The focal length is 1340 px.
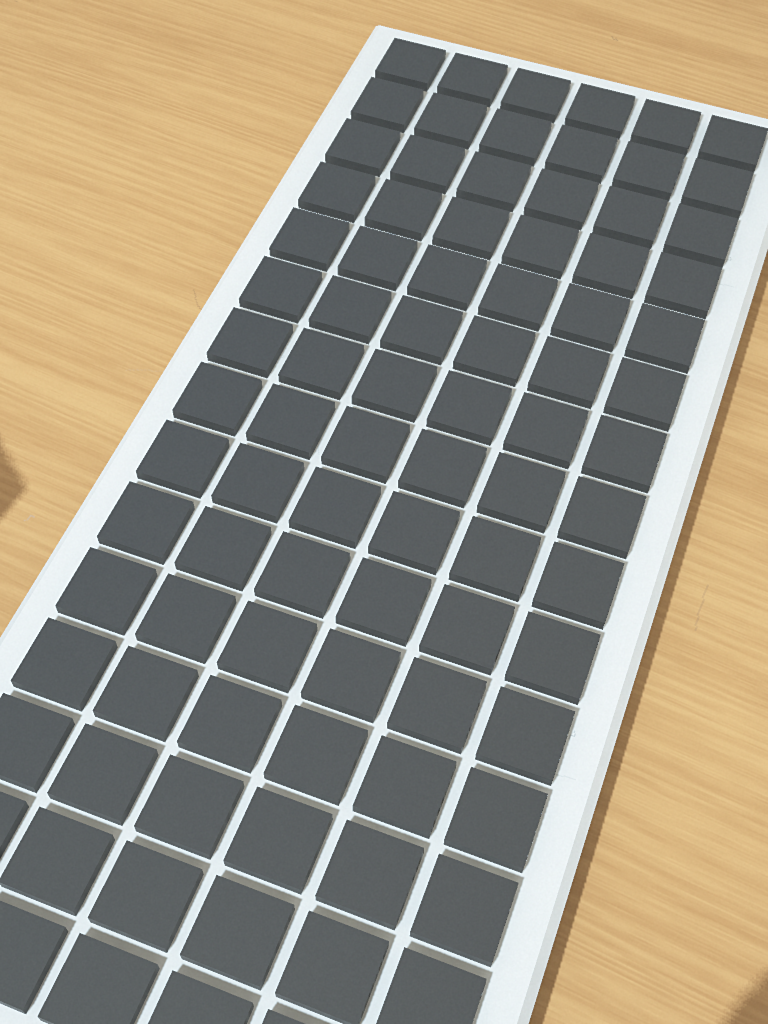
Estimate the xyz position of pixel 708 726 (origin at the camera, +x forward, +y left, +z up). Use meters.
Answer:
(0.290, -0.070, -0.046)

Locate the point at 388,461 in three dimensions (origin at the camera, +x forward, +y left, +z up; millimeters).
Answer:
(308, -1, 12)

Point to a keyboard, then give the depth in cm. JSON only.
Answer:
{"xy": [378, 562], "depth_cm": 29.3}

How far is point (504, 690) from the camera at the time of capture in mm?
276

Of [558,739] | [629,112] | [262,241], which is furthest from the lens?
[629,112]

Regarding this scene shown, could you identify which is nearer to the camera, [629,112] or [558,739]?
[558,739]

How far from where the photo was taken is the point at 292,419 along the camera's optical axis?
315mm

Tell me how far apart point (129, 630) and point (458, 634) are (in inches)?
2.77

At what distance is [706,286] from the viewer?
1.113 feet

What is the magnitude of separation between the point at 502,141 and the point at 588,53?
7.0 cm

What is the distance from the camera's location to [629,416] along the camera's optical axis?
1.043 feet

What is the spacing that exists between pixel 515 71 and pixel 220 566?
18.6 cm

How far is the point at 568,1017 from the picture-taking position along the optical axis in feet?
0.841

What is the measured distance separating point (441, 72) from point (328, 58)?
0.044 meters

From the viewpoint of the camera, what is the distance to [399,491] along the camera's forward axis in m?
0.307

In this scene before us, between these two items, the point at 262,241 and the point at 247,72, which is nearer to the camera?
the point at 262,241

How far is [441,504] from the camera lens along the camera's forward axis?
30.5cm

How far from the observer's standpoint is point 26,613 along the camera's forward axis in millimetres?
289
